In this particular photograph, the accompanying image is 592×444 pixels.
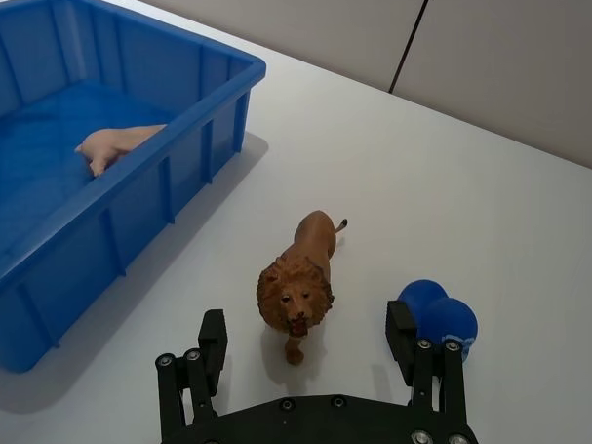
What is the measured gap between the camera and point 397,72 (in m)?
0.445

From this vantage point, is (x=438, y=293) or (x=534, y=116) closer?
(x=438, y=293)

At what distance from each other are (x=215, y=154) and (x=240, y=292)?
10.3 centimetres

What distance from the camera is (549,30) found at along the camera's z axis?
36.9 cm

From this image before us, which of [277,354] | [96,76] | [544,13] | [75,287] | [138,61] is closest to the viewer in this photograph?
[75,287]

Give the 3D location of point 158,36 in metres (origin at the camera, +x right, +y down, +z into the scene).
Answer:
(-0.103, -0.139, 0.284)

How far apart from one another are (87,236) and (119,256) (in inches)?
1.30

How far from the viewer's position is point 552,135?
0.427 meters

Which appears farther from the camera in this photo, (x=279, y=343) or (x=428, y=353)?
(x=279, y=343)

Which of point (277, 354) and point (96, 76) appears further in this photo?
point (96, 76)

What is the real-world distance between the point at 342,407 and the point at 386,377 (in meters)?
0.098

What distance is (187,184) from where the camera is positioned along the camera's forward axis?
0.803 feet

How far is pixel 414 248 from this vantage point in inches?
10.85

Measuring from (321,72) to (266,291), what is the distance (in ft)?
1.191

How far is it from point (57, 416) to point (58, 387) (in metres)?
0.012

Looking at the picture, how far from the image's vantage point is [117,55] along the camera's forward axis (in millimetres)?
307

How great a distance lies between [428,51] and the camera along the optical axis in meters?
0.419

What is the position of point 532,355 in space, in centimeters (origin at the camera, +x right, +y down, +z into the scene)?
(14.2, 8.0, 22.9)

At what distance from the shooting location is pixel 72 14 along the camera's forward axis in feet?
0.962

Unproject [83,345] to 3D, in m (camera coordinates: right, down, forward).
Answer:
(-0.100, 0.058, 0.179)

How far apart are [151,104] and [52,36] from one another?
0.275ft

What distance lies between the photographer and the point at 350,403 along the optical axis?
0.372ft

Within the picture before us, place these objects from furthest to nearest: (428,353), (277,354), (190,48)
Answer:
(190,48) > (277,354) > (428,353)
